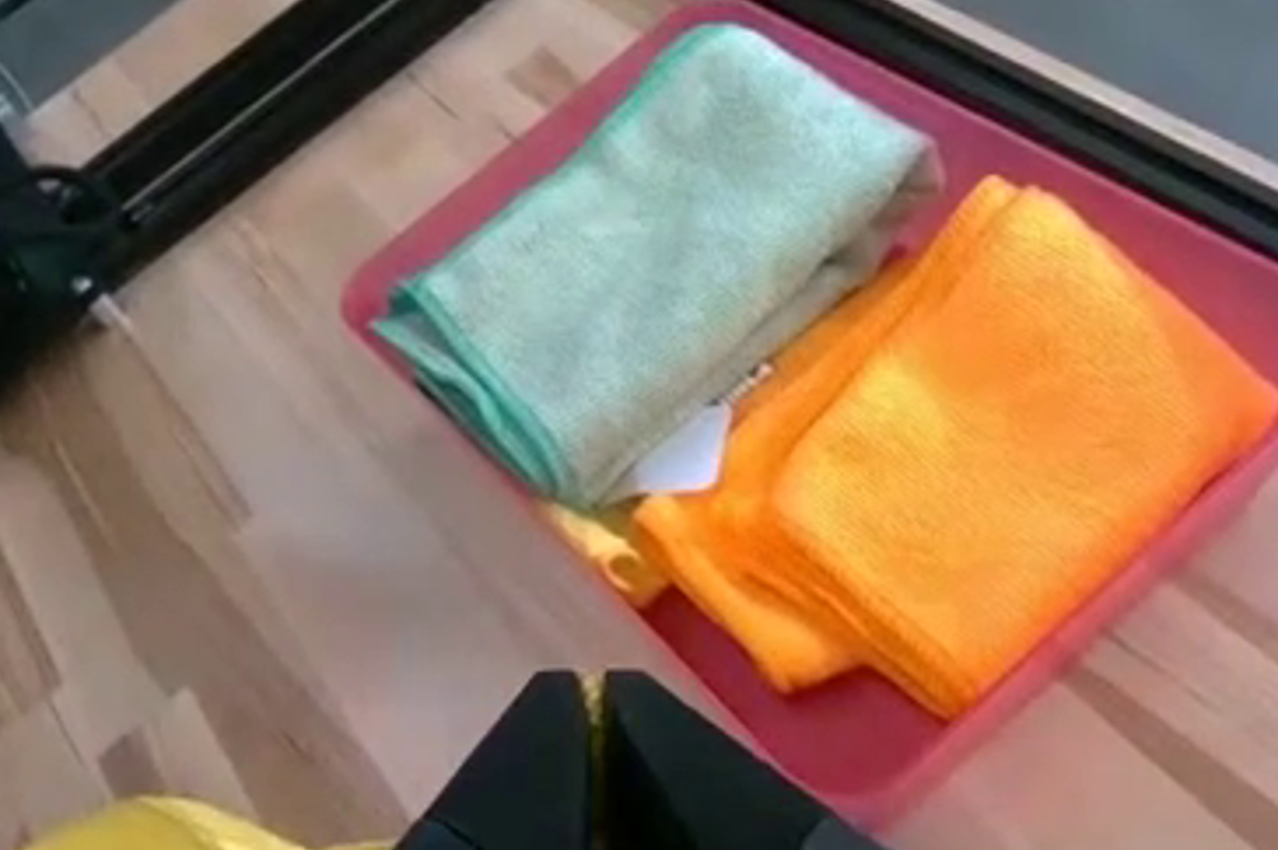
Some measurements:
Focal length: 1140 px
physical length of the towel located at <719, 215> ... 162 millimeters.
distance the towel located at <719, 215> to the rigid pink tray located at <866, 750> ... 174 millimeters.
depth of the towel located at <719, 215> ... 366 millimeters.
